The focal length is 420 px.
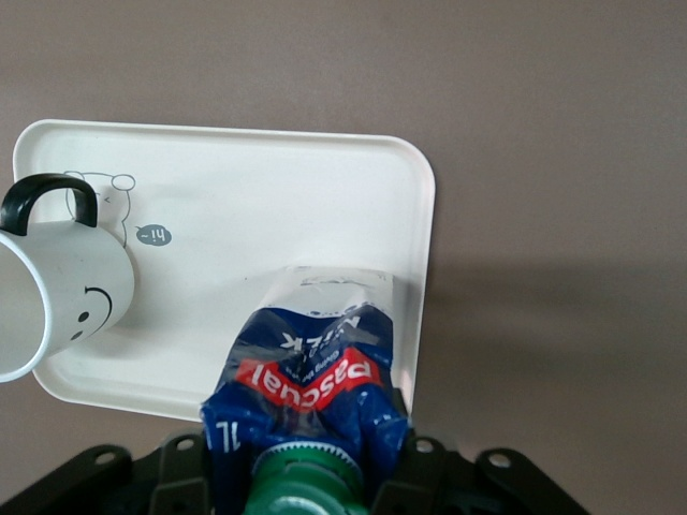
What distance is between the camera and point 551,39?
25.4 cm

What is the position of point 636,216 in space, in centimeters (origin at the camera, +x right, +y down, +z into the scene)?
(18.6, -2.8, 26.4)

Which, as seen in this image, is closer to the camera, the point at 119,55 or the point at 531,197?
the point at 531,197

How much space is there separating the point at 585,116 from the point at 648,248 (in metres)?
0.095

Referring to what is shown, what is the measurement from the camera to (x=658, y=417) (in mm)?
284

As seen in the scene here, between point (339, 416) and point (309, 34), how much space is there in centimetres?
24.9

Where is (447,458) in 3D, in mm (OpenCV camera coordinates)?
(28, 55, 114)

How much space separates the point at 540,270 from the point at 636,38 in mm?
151

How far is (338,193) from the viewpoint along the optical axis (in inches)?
11.19

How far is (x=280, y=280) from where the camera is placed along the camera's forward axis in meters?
0.290

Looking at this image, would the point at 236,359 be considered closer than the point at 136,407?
Yes

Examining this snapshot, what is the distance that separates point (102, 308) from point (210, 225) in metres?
0.091

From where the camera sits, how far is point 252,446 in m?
0.108

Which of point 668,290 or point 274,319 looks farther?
point 668,290

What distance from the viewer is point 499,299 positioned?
28.5cm

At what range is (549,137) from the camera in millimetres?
263

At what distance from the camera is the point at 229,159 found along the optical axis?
291mm

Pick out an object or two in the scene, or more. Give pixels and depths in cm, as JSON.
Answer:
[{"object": "carton", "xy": [311, 370], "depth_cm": 12.9}]
